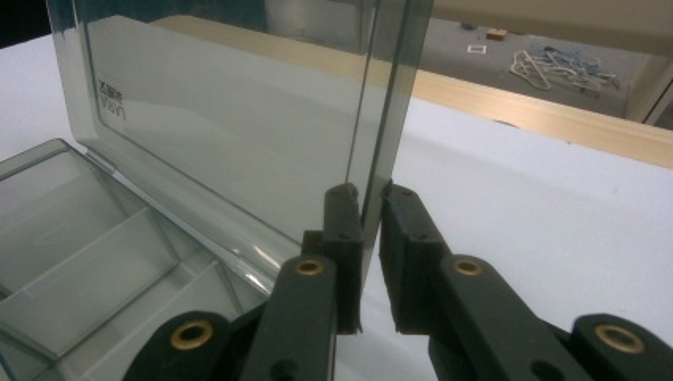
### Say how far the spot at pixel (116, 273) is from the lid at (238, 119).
9.2 centimetres.

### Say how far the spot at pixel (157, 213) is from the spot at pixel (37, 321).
5.7 centimetres.

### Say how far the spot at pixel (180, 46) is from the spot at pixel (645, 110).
151.8 centimetres.

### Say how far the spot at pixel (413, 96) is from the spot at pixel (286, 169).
26.0 centimetres.

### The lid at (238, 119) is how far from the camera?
12.1 centimetres.

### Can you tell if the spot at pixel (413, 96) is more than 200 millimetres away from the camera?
Yes.

